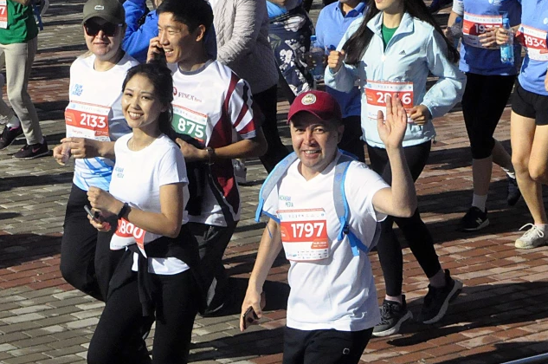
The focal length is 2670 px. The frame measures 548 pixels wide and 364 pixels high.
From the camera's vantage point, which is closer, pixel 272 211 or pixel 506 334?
pixel 272 211

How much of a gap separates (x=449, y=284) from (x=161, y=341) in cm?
372

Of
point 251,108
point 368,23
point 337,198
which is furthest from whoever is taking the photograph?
point 368,23

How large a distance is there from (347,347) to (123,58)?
10.3ft

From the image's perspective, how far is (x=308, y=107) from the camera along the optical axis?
10.2 metres

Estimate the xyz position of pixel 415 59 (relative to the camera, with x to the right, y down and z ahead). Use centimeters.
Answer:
(76, -66, 1432)

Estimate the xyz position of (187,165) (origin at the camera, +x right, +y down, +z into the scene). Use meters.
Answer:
(-0.39, -0.08, 11.93)

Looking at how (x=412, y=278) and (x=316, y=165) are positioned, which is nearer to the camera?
(x=316, y=165)

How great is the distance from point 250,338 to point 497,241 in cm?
331

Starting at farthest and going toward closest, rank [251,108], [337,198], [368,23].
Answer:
[368,23] → [251,108] → [337,198]

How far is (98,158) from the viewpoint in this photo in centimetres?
1249

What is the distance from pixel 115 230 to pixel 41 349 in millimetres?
2484

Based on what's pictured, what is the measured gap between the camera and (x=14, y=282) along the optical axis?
15735mm

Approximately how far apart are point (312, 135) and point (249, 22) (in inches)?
249

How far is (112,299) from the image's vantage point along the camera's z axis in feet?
37.5

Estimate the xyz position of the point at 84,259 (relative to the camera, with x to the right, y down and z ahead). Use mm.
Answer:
(-917, 375, 12928)

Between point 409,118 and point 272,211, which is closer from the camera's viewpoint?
point 272,211

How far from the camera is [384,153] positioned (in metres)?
14.4

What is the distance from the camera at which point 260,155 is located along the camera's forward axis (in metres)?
12.5

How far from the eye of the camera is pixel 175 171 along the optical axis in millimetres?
10871

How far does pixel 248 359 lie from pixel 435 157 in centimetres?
738

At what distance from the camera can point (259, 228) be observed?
57.8ft

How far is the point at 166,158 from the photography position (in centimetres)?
1088
